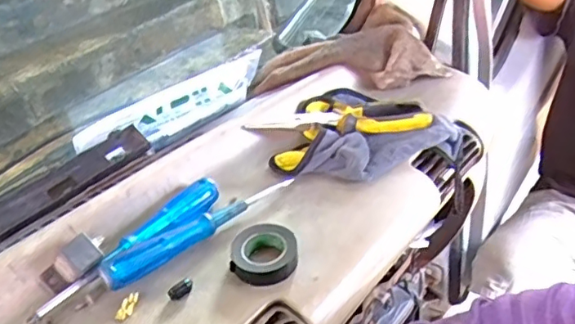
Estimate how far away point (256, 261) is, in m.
0.473
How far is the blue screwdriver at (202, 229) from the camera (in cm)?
51.3
